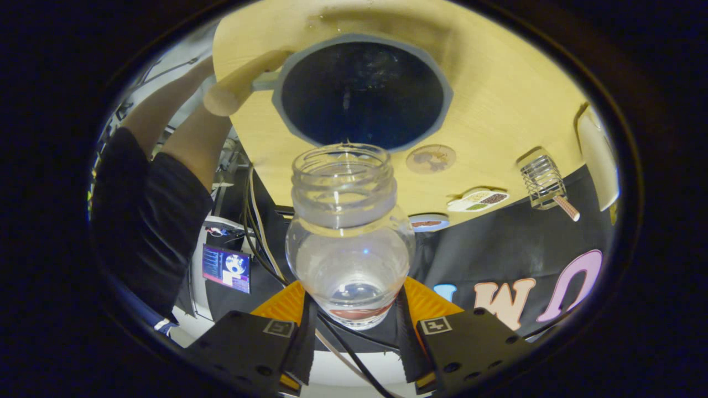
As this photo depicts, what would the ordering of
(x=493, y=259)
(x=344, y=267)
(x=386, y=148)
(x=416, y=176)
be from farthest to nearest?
(x=493, y=259) → (x=416, y=176) → (x=386, y=148) → (x=344, y=267)

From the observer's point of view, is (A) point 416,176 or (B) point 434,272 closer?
(A) point 416,176

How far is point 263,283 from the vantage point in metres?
1.029

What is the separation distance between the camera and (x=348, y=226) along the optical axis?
0.074 meters

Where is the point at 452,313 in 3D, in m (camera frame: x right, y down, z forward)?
(0.054, 0.072, 0.076)

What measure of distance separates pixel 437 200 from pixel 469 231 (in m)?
0.524

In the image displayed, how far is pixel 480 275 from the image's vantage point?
2.209 ft

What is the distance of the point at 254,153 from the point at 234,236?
1316 millimetres

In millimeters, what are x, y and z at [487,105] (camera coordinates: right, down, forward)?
(160, -143, 145)

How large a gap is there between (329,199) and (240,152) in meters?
1.670

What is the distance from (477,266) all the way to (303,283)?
3.020 ft

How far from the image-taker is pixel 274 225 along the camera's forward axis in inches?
45.37

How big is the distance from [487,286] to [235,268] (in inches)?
58.61

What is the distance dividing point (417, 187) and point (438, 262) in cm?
79.2

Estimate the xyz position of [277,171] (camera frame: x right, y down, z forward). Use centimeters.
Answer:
(-16.0, -7.9, 32.8)

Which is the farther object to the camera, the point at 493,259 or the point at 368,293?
the point at 493,259

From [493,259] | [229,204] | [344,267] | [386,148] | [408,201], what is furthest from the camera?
[229,204]

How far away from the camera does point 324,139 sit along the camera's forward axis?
100 mm

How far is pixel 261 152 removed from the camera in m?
0.268

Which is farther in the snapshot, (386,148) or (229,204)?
(229,204)

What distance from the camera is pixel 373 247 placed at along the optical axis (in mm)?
79

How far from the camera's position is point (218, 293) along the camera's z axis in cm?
91.3

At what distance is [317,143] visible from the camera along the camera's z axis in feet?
0.315
